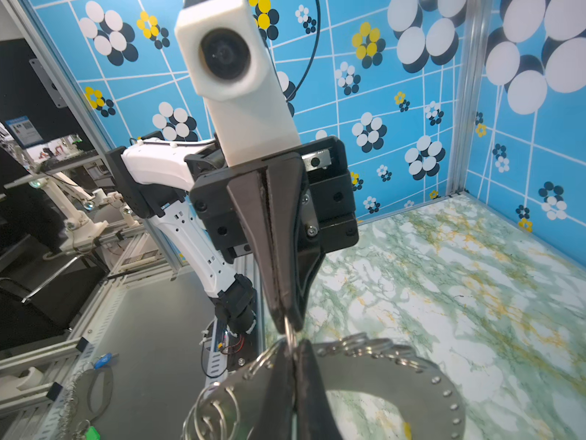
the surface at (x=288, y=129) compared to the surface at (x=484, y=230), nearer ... the surface at (x=288, y=129)
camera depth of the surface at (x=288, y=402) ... 65 millimetres
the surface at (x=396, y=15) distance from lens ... 613 millimetres
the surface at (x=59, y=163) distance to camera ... 770 millimetres
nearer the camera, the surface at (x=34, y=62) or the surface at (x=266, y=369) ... the surface at (x=266, y=369)
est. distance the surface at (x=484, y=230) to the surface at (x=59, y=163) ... 1284 millimetres
